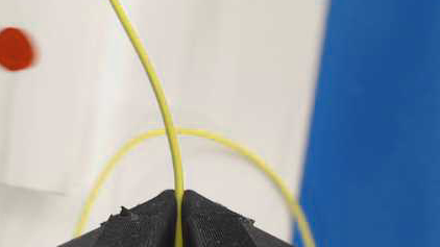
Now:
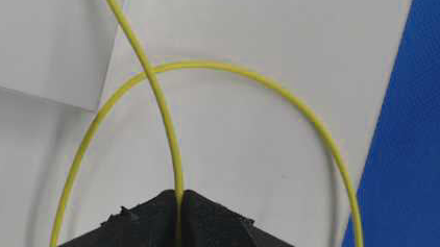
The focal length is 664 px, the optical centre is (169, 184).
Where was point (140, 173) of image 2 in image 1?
hidden
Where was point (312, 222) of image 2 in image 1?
out of view
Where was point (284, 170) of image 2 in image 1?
hidden
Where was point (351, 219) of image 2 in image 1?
out of view
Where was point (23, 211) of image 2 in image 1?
out of view
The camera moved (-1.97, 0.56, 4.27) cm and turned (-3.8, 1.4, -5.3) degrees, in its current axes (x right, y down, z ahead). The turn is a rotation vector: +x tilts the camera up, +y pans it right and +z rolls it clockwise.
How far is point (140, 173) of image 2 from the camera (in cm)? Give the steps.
In image 1: hidden, so can't triangulate
Estimated depth ≈ 21.3 cm
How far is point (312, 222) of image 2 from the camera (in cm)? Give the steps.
In image 1: out of view, so can't triangulate
Estimated depth ≈ 22.0 cm
